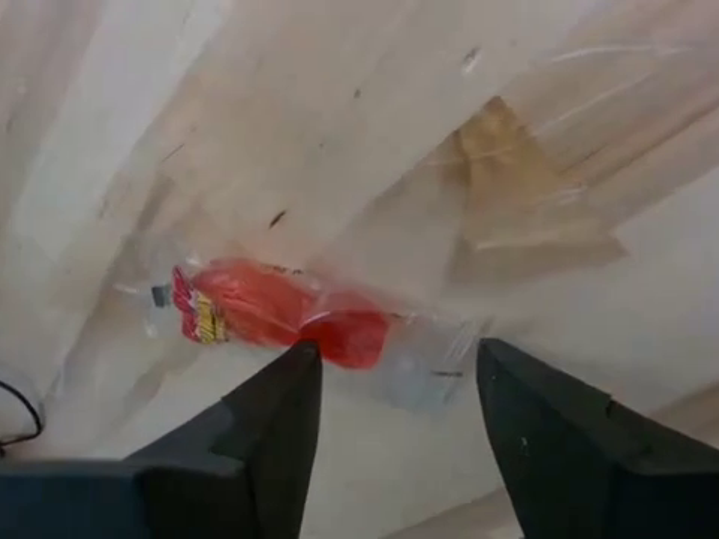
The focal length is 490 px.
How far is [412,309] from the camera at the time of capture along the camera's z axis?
4.21 inches

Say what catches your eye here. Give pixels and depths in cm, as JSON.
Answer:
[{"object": "red candy", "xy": [279, 310], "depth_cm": 10.8}]

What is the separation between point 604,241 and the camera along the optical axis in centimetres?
9.0

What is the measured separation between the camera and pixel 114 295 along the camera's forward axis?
0.127 meters

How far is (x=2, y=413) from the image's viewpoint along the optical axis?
16.7cm

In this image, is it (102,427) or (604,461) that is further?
(102,427)

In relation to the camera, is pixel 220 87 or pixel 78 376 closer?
pixel 220 87

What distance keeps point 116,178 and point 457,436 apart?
10.2 centimetres

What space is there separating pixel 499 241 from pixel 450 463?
0.212 feet

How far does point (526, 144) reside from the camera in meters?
0.085

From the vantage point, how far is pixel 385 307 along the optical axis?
0.355 feet

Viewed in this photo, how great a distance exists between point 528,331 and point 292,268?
5.3cm

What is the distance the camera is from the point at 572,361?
0.103 m

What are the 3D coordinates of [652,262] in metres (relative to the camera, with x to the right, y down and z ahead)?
(0.054, -0.001, 0.090)

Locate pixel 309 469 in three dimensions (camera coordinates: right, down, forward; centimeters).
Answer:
(-0.9, 3.8, 9.1)

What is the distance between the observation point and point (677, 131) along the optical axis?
0.079 m

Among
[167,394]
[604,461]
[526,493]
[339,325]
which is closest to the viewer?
[604,461]

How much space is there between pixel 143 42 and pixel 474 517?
141mm
